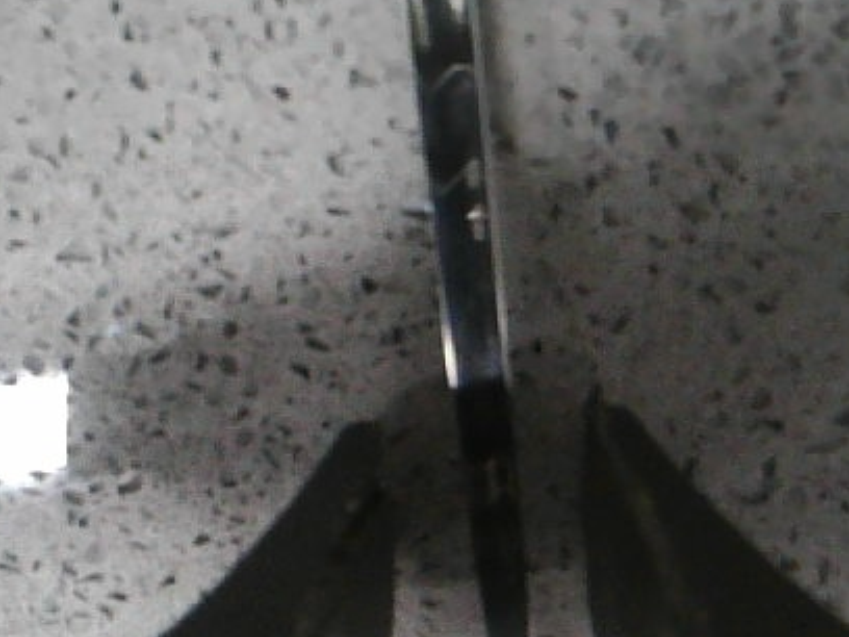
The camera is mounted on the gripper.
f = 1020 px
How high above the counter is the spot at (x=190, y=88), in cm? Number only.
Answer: 0.0
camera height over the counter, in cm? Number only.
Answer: 11.9
